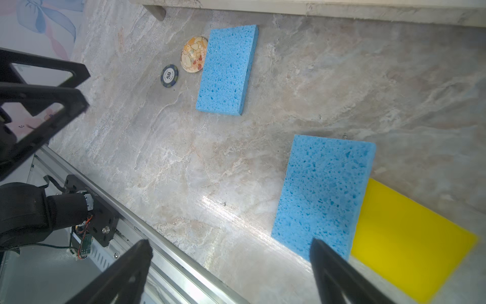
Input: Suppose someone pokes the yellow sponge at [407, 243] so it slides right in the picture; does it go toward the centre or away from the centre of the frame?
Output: away from the centre
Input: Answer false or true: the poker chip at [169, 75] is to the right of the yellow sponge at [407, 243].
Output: false
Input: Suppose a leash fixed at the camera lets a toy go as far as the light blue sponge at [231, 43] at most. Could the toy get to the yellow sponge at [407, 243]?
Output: yes
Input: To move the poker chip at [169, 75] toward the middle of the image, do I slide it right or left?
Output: right
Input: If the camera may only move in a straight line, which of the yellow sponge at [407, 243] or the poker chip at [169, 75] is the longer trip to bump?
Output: the poker chip
